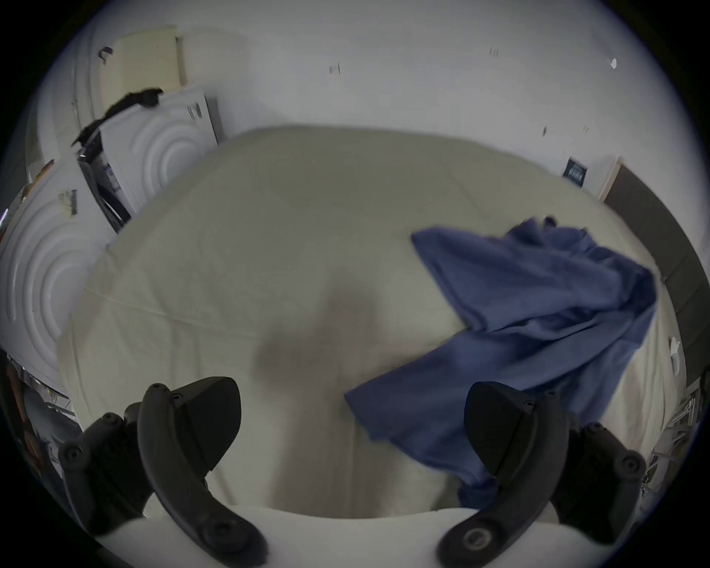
For this image, determine the depth of the surface at <312, 321>.
a. 12 centimeters
b. 17 centimeters
c. 8 centimeters
d. 5 centimeters
b
What distance separates the surface at <479, 267> from the camera?
a. 8 centimeters
b. 12 centimeters
c. 31 centimeters
d. 20 centimeters
d
The surface at <202, 134> vs the surface at <505, 335>: how much deeper into the scene is the first?
a. 31 centimeters
b. 66 centimeters
c. 21 centimeters
d. 45 centimeters
d
Check whether the distance from the camera to the surface at <446, 407> exceeds 6 centimeters.
a. Yes
b. No
a
What is the direct line distance between the surface at <505, 335> and the surface at <188, 178>?
a. 74 centimeters
b. 38 centimeters
a
